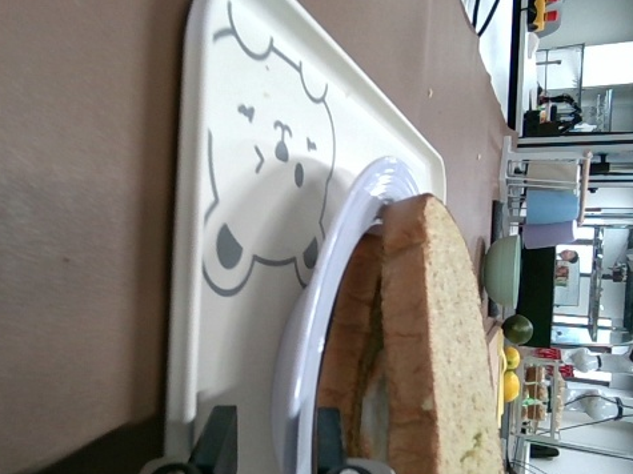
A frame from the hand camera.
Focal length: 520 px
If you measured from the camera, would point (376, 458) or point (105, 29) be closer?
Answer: point (105, 29)
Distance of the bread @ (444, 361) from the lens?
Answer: 20.6 centimeters
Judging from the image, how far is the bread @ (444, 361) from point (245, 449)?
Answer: 8.6 centimeters
